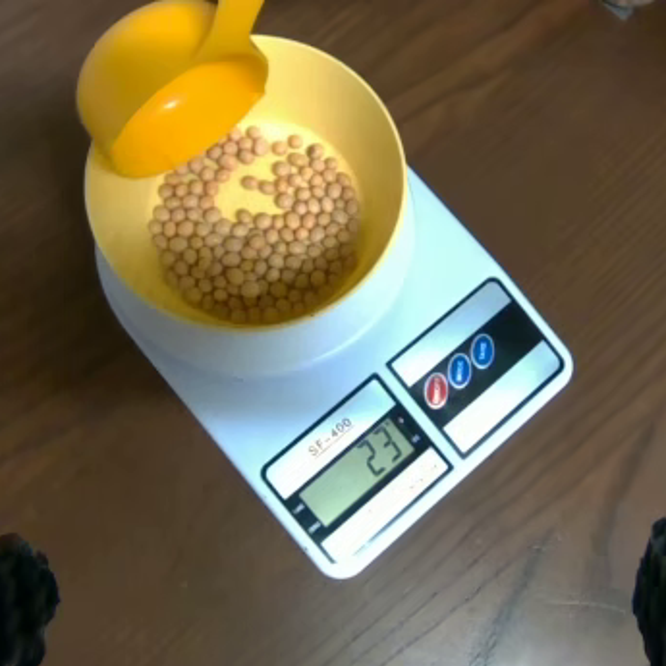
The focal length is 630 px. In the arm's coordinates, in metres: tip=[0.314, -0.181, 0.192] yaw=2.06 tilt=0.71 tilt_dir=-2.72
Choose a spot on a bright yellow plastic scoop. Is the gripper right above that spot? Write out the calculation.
Bright yellow plastic scoop: pixel (178, 82)
Spot straight below the gripper: (320, 530)
Offset right in the picture ≈ -0.051 m
Offset up in the picture ≈ 0.144 m
Picture right, in the arm's axes = (cos(yaw), sin(yaw)) = (cos(2.06), sin(2.06)) = (-0.470, 0.883)
Picture up, in the arm's axes = (-sin(yaw), cos(yaw)) = (-0.883, -0.470)
Move = offset right × picture right + offset up × picture up = -0.051 × (-0.470, 0.883) + 0.144 × (-0.883, -0.470) = (-0.103, -0.113) m
Goal = tip + move = (0.314, -0.181) + (-0.103, -0.113) = (0.211, -0.294) m
Length of the move = √((-0.103)² + (-0.113)²) = 0.153 m
Lined up (within 0.02 m)? 0.153 ≥ 0.02, so no
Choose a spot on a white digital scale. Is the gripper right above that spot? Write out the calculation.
White digital scale: pixel (446, 267)
Spot straight below the gripper: (320, 530)
Offset right in the picture ≈ 0.057 m
Offset up in the picture ≈ 0.119 m
Picture right, in the arm's axes = (cos(yaw), sin(yaw)) = (cos(2.06), sin(2.06)) = (-0.470, 0.883)
Picture up, in the arm's axes = (-sin(yaw), cos(yaw)) = (-0.883, -0.470)
Move = offset right × picture right + offset up × picture up = 0.057 × (-0.470, 0.883) + 0.119 × (-0.883, -0.470) = (-0.132, -0.006) m
Goal = tip + move = (0.314, -0.181) + (-0.132, -0.006) = (0.182, -0.187) m
Length of the move = √((-0.132)² + (-0.006)²) = 0.132 m
Lined up (within 0.02 m)? 0.132 ≥ 0.02, so no
